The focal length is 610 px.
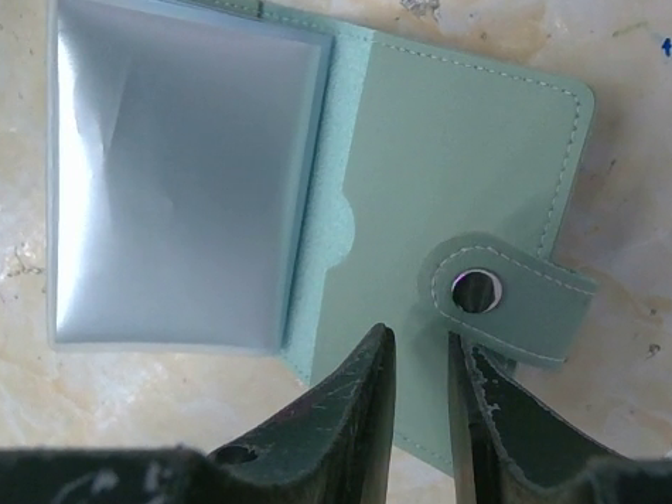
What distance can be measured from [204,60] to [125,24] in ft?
0.08

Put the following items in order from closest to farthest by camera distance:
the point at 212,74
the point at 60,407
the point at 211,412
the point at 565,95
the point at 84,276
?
the point at 565,95, the point at 212,74, the point at 84,276, the point at 211,412, the point at 60,407

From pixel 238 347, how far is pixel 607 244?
0.11 meters

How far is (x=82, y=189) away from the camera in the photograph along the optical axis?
0.600ft

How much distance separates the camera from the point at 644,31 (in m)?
0.13

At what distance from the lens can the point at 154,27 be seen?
17.0 centimetres

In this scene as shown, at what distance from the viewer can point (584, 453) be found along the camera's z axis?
0.233 feet

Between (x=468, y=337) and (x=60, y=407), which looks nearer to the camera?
(x=468, y=337)

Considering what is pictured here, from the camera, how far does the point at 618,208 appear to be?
146 millimetres

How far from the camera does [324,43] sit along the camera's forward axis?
0.537 ft

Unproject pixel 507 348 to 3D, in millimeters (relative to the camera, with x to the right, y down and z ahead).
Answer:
(42, 24, 146)

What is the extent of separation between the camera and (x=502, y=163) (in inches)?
5.51

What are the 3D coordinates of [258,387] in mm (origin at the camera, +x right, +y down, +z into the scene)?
(-25, 45, 212)

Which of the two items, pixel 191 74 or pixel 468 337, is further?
pixel 191 74

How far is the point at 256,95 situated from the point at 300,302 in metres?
0.06

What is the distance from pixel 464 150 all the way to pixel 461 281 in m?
0.03

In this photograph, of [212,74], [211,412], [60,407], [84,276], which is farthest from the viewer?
[60,407]

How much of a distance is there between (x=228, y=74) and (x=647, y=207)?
0.374ft

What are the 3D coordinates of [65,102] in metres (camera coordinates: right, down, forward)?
(-0.071, -0.040, 0.176)

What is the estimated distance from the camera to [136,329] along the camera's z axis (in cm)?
19.5

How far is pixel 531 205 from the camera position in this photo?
5.44 inches

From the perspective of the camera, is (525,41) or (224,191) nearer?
(525,41)

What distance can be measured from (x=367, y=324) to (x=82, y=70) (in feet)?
0.33
